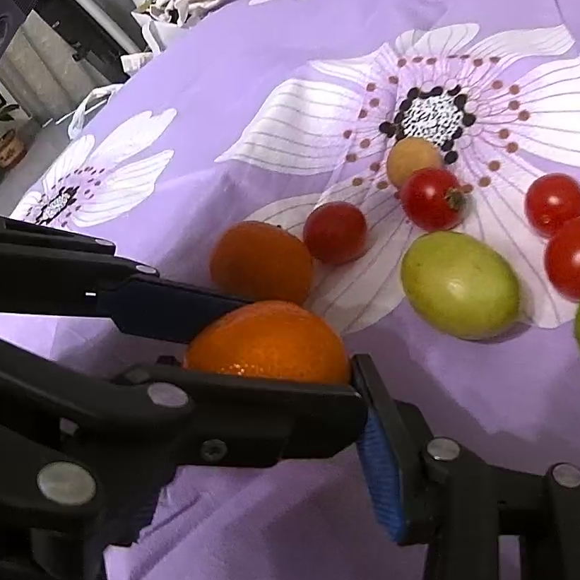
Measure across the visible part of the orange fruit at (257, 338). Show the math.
True size ≈ 3.8 cm
Endpoints: (200, 333), (344, 347)
Size in pixels = √((344 − 200)² + (347 − 333)²) = 145 px
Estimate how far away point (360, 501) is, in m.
0.113
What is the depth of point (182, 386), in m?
0.073
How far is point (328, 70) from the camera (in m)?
0.256
